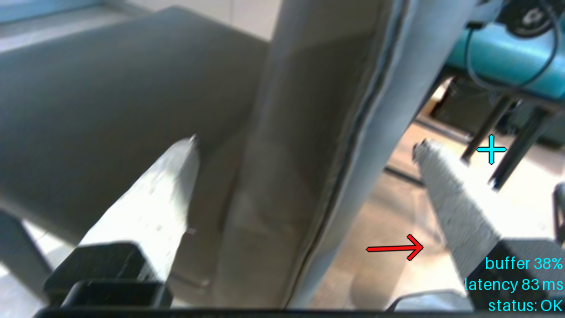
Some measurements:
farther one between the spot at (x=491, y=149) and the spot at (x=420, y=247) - the spot at (x=491, y=149)
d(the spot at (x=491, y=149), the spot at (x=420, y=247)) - 895 mm
